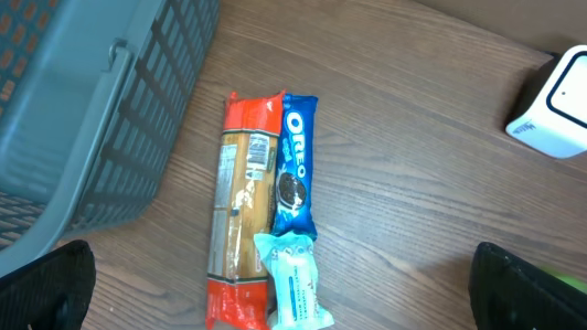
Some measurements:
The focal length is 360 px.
To get farther from the orange cracker pack near 243,216, which way should the gripper slide sideways in the camera's view, right or left? Format: JSON
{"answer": "right"}
With scissors working up from the picture's bottom, which of the blue Oreo pack near 294,160 or the teal packet near 299,317 do they reach first? Format: JSON
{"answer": "the teal packet"}
